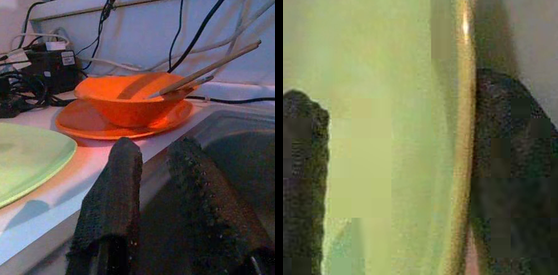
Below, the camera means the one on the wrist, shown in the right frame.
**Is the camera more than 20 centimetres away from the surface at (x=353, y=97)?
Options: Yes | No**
No

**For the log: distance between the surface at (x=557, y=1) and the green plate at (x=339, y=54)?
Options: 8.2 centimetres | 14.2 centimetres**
8.2 centimetres

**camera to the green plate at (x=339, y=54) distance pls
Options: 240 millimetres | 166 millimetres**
166 millimetres

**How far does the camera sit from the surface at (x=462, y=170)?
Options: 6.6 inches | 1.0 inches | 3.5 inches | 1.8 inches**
3.5 inches

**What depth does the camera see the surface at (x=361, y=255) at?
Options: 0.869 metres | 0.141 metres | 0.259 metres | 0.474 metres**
0.141 metres

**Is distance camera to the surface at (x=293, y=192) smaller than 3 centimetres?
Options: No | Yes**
No

